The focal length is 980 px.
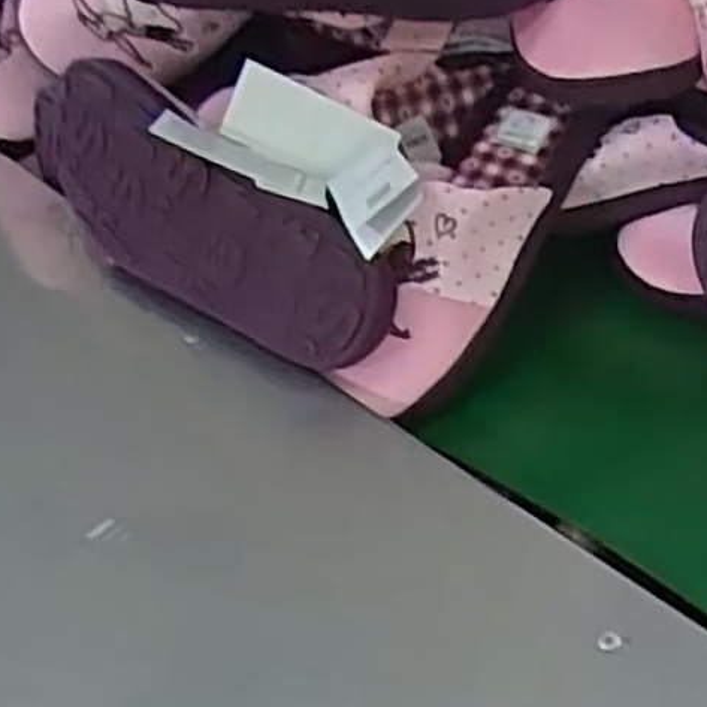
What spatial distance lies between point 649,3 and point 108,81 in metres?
0.308

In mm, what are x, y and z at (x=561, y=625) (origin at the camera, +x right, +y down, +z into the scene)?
(90, 118, 411)

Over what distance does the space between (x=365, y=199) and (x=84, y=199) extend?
20.0 cm

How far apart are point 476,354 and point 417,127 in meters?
0.162

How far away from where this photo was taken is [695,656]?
386mm

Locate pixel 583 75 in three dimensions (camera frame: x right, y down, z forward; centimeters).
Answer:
(12.6, -14.9, 54.2)

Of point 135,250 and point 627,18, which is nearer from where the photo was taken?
point 627,18

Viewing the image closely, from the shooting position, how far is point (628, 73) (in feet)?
1.760

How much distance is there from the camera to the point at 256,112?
23.92 inches

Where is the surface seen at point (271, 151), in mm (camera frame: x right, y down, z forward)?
(-44, -114, 599)

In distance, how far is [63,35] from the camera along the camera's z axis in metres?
0.702

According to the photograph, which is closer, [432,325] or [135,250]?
[432,325]

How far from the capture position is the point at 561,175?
1.916ft

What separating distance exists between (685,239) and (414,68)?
0.673 ft

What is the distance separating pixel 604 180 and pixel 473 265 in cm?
11.7

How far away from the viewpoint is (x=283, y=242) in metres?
0.559

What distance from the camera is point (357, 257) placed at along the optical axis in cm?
52.9

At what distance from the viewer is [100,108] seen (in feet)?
2.017

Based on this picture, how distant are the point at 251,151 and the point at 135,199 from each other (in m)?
0.077

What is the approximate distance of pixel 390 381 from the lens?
558 mm
